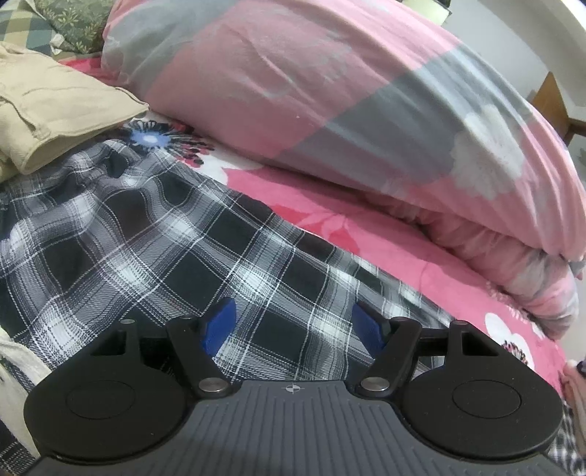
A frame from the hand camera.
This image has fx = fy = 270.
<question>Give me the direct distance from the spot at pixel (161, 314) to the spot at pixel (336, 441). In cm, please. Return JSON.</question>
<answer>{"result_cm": 10.4}</answer>
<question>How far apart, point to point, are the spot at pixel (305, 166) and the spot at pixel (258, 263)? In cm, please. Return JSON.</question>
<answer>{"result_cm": 17.1}</answer>
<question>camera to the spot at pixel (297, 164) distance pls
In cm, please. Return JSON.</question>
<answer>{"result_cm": 31.3}</answer>
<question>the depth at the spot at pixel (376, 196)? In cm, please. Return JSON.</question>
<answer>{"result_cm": 38.5}</answer>
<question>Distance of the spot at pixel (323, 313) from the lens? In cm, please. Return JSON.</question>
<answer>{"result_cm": 18.5}</answer>
